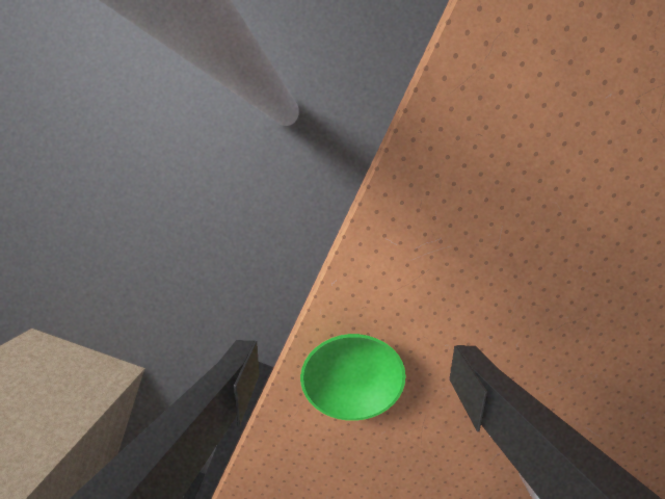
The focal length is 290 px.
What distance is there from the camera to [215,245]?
1072mm

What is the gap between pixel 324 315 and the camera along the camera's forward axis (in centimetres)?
27.5

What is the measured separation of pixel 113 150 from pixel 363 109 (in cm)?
85.6

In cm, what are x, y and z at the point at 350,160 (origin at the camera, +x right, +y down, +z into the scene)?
(6.2, -30.5, 98.0)

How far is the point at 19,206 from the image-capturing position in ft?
3.38

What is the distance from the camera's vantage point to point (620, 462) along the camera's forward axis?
0.33 meters

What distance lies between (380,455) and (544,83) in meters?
0.39

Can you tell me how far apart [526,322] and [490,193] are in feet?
0.44

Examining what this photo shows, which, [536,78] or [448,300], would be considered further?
[448,300]

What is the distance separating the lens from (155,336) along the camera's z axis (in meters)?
1.19

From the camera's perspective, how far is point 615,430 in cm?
31.6

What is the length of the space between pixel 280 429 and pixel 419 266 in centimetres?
23.7

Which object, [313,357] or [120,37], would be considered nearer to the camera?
[313,357]

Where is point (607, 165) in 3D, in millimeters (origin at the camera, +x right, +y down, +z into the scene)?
(224, -68, 233)

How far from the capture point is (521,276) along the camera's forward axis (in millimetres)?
262

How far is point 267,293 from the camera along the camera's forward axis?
112.9 centimetres

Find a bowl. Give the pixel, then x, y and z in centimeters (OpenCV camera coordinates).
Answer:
(352, 376), at (2.1, 13.0, 29.1)
